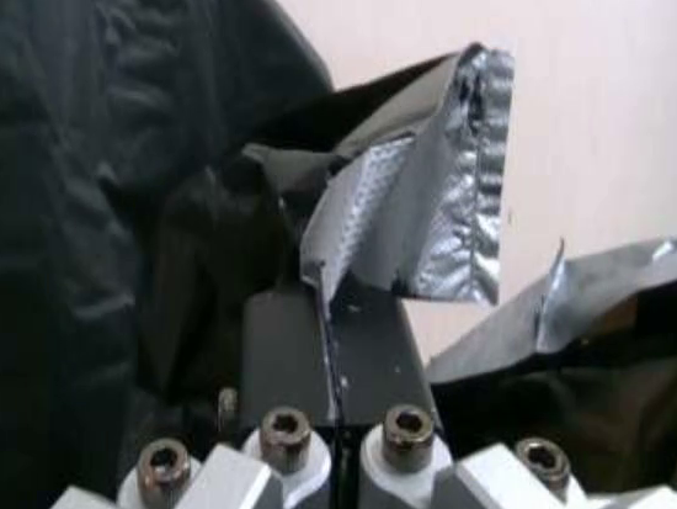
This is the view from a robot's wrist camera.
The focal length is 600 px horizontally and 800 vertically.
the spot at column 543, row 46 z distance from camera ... 65.1 centimetres.
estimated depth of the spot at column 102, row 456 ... 31.0 centimetres.
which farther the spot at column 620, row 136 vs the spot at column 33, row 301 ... The spot at column 620, row 136.
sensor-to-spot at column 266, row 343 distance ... 12.4 centimetres.
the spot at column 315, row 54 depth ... 41.6 centimetres.
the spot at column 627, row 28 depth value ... 76.7 centimetres.
